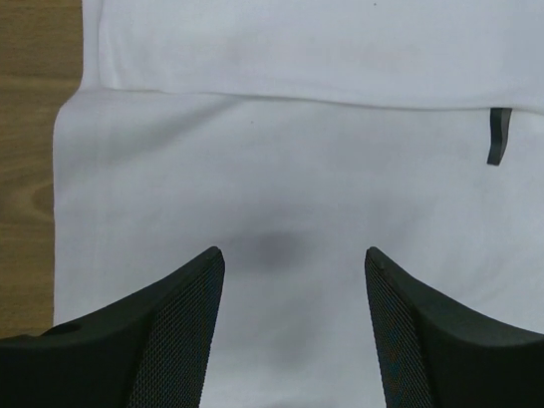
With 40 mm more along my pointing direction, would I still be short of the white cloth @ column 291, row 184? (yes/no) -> Yes
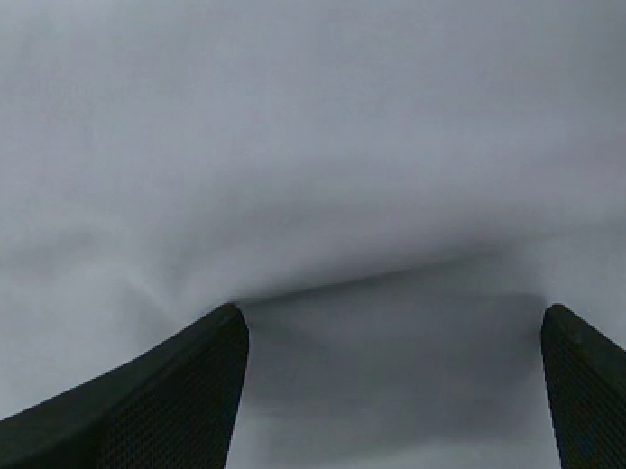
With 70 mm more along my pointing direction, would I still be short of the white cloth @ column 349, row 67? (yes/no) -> No
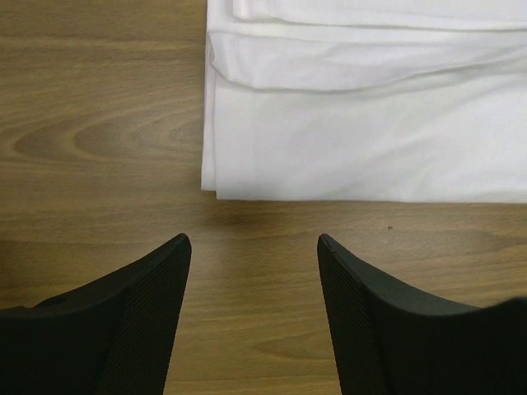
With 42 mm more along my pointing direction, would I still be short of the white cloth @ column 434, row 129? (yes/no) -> Yes
